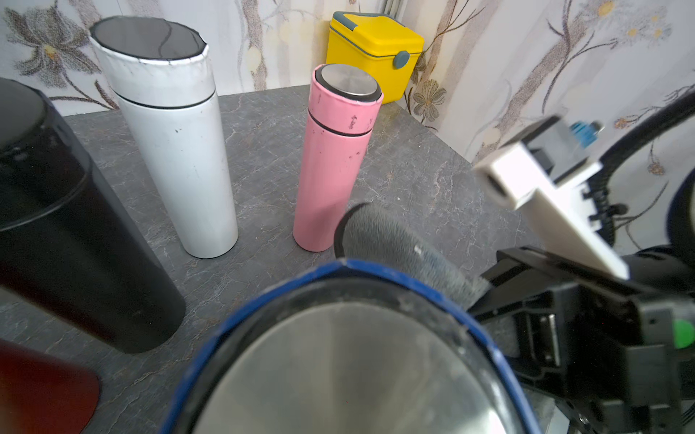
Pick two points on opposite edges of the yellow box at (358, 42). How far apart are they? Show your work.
Actual size ≈ 24.1 cm
Endpoints: (330, 24), (410, 75)
Apparent size = √((410 - 330)² + (75 - 24)²) = 95 px
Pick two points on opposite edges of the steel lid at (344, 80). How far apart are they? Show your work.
Actual size ≈ 5.7 cm
Endpoints: (317, 70), (381, 93)
Apparent size = √((381 - 317)² + (93 - 70)²) = 68 px
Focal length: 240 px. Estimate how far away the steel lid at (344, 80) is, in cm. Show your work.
Distance = focal length × actual size / apparent size = 240 × 5.7 / 68 = 20.1 cm
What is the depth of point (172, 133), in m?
0.176
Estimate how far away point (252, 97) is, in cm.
53.9
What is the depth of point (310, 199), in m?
0.275
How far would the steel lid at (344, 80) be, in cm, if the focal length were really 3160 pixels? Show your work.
Distance = focal length × actual size / apparent size = 3160 × 5.7 / 68 = 264.9 cm
